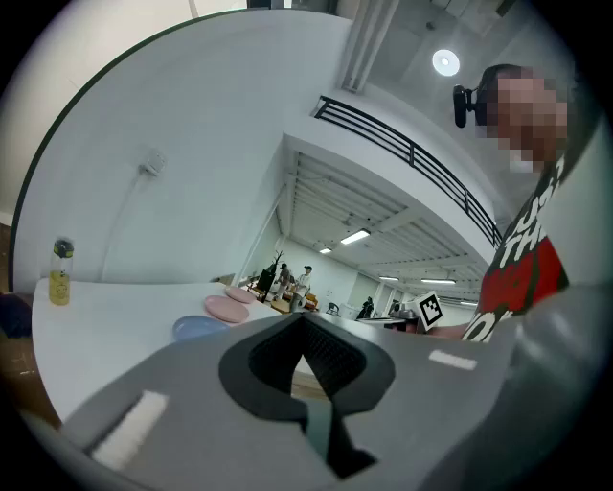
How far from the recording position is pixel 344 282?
223.67 inches

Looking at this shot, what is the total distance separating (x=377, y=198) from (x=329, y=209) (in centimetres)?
114.4

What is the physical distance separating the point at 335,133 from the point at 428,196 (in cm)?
132.1

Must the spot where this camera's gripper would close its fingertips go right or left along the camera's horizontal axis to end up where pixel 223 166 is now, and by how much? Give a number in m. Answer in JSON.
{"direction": "left", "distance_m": 0.514}

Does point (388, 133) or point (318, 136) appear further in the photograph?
point (388, 133)

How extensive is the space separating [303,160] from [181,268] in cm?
199.3

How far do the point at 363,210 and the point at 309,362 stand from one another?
8.886 ft

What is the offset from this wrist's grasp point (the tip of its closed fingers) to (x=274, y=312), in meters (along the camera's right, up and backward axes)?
(-0.236, -0.443, -0.877)

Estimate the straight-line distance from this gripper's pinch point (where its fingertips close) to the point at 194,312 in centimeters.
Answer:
69.2

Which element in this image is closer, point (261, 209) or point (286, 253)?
point (261, 209)

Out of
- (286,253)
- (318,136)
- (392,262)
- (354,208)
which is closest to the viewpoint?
(318,136)

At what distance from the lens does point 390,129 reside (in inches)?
64.48

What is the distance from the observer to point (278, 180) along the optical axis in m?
1.972

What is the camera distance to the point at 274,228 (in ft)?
13.300

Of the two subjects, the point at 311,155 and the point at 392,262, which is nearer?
the point at 311,155

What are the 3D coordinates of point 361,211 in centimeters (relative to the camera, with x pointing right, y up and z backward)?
(104.1, 61.3, -255.0)

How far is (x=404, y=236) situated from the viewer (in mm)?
2594

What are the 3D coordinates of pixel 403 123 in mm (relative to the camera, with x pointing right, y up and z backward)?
(1604, 1984, -1669)

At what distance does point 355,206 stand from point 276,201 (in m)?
1.405

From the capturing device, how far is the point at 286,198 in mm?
2846

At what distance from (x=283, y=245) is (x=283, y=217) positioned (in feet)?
6.137

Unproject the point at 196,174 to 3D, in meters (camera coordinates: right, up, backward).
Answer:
(-0.549, 0.356, -0.586)

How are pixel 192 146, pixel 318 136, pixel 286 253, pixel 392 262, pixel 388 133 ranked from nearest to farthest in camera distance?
pixel 192 146 → pixel 318 136 → pixel 388 133 → pixel 392 262 → pixel 286 253

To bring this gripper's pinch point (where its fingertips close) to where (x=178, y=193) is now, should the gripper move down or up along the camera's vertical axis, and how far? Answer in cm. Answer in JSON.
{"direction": "up", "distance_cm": 29.4}

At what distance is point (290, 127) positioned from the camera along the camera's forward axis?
1.319m

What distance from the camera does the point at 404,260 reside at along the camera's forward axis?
12.015 feet

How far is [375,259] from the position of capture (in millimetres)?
4676
